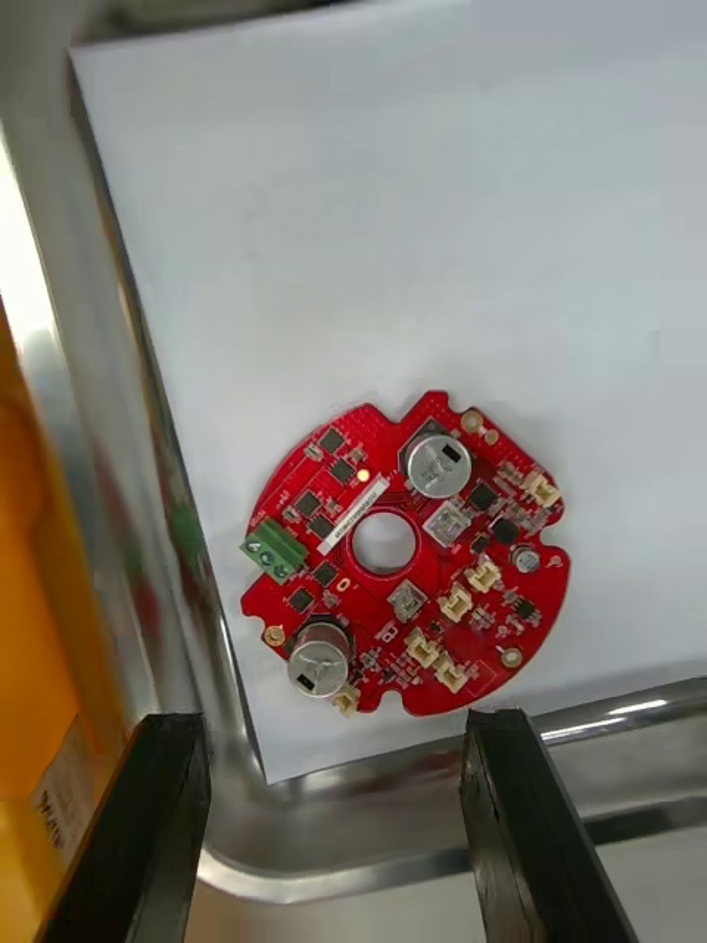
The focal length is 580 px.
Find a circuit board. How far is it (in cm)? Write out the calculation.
Position in the image: (442, 575)
Opposite edges: (292, 673), (519, 446)
Size in the image = sqrt((519 - 292)**2 + (673 - 446)**2) = 321 px
Actual size ~ 8.8 cm
Distance = focal length * actual size / size in the image = 580 * 8.8 / 321 = 15.9 cm
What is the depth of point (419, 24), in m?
0.147
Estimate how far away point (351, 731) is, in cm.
18.4
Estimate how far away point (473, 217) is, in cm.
15.7
